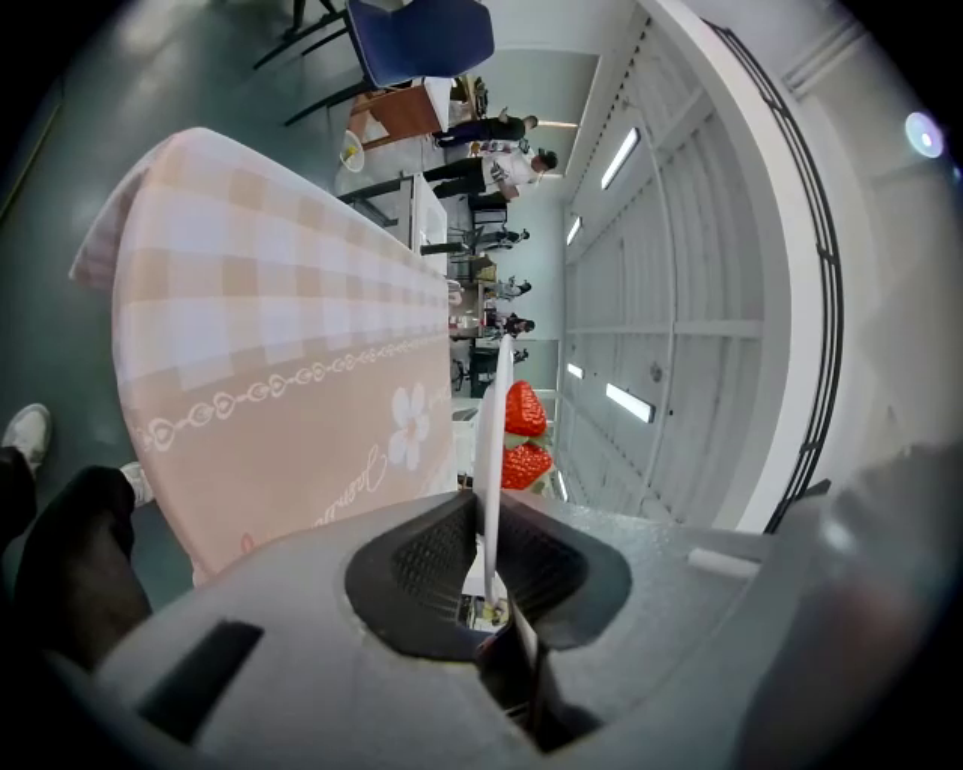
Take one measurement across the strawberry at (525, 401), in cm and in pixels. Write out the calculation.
True size ≈ 3.5 cm
Edges: (525, 381), (525, 436)
Apparent size = 436 - 381 = 55 px
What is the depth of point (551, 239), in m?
4.757
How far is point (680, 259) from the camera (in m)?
1.707
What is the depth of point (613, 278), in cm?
330.7
